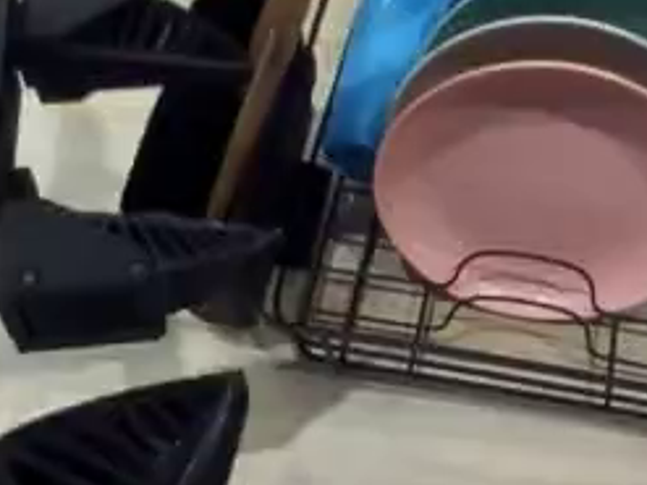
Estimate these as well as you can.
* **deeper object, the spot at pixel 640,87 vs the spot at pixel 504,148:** The spot at pixel 504,148.
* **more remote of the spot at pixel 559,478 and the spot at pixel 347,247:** The spot at pixel 347,247.
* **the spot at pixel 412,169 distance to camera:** 502 millimetres.
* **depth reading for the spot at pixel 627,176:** 475 millimetres.
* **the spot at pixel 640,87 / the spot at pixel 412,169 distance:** 130 millimetres.
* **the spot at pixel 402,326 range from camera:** 549 millimetres.
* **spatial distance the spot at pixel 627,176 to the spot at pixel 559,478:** 165 millimetres.
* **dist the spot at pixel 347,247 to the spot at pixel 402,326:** 61 millimetres.
